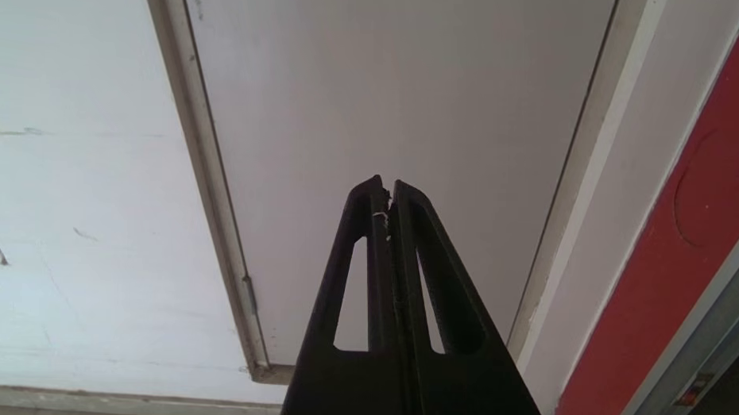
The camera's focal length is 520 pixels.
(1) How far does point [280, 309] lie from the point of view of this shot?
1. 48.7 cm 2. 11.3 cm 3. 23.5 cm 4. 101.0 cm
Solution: 4.
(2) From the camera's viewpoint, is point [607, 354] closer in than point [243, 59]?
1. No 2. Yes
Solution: 1.
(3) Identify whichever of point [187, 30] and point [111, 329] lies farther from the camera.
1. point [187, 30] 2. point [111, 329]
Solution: 2.
